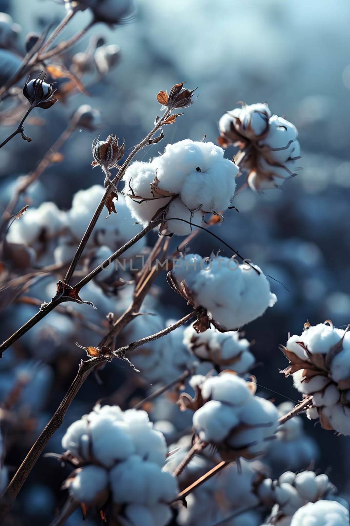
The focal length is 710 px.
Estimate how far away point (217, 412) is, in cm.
49.1
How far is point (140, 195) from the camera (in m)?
0.429
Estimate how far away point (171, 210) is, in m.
0.426
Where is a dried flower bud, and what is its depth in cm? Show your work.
Pixel: (176, 97)
Endpoints: (158, 100), (195, 90)
Apparent size = √((195 − 158)² + (100 − 90)²) = 38 px
Physical size ≈ 2.3 cm
Depth = focal length × physical size / apparent size = 710 × 2.3 / 38 = 43.0 cm
